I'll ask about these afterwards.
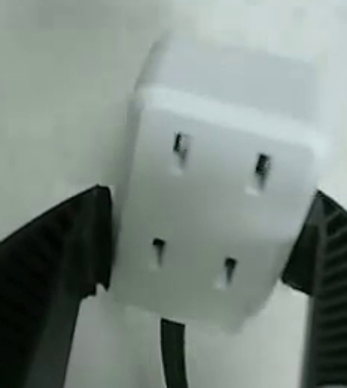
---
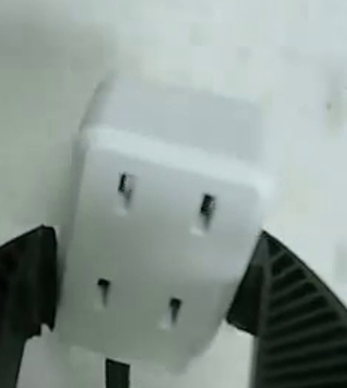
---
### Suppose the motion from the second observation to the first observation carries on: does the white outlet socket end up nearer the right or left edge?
right

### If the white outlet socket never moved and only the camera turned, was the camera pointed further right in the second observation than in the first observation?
yes

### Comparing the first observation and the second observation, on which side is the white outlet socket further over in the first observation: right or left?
right

